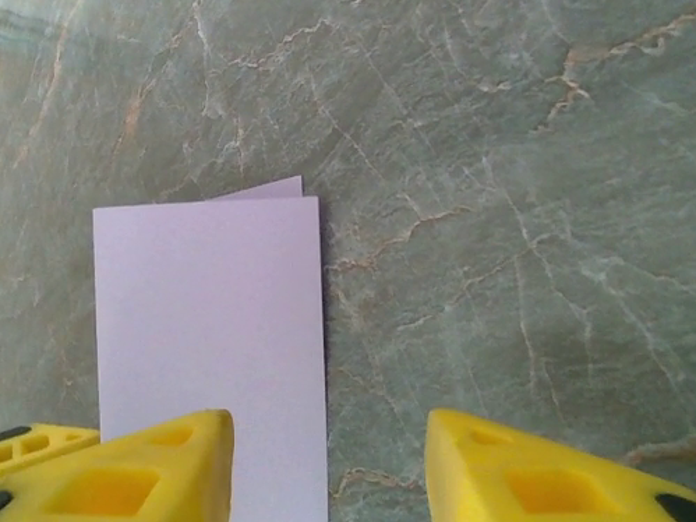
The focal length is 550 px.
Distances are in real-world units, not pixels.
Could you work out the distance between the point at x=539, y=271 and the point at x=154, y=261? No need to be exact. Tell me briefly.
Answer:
About 12 cm apart.
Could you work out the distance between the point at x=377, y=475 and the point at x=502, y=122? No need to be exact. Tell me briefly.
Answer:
About 9 cm apart.
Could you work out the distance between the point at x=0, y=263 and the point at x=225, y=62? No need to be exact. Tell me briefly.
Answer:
About 30 cm apart.
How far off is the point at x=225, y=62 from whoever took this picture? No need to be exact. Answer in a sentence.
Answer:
The camera is 18 cm from the point at x=225, y=62.
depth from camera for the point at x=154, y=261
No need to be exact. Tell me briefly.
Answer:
17 cm from the camera.
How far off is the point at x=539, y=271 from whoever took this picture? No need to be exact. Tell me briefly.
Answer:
About 11 cm from the camera.
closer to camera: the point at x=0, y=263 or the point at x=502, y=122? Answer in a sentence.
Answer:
The point at x=502, y=122 sits closer.
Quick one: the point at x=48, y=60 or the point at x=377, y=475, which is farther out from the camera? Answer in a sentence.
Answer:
The more distant is the point at x=48, y=60.
